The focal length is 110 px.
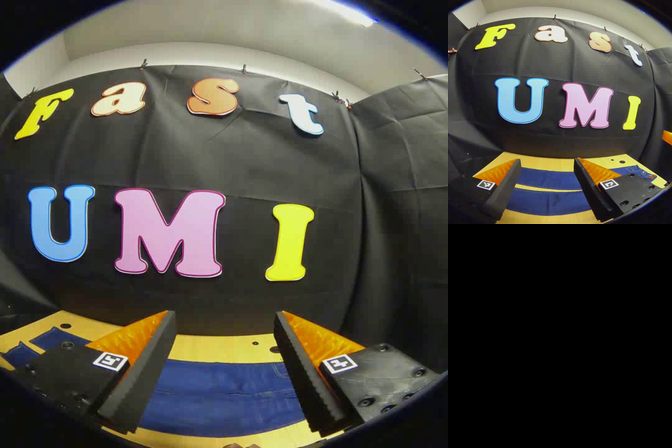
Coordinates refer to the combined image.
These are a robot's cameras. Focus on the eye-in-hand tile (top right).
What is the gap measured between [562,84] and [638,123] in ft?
2.17

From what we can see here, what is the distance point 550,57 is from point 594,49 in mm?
282

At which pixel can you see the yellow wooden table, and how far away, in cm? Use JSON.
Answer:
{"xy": [627, 160], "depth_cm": 67.1}

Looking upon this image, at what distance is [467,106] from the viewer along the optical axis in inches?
21.48

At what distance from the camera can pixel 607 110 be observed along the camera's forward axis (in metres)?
0.61

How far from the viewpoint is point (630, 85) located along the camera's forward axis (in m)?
0.58

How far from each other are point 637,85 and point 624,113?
0.25 metres

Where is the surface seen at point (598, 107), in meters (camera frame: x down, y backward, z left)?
(-0.029, -0.603, -0.229)

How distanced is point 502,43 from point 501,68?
213 mm

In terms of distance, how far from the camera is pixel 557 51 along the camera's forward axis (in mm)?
521

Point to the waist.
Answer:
(639, 172)

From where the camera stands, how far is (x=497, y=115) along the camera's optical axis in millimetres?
586

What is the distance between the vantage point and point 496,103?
56.3 centimetres

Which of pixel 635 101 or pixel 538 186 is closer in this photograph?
pixel 538 186

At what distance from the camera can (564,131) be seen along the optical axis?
644mm

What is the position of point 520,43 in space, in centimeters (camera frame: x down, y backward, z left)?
(-47.8, -48.4, 22.7)

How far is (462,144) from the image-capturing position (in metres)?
0.47
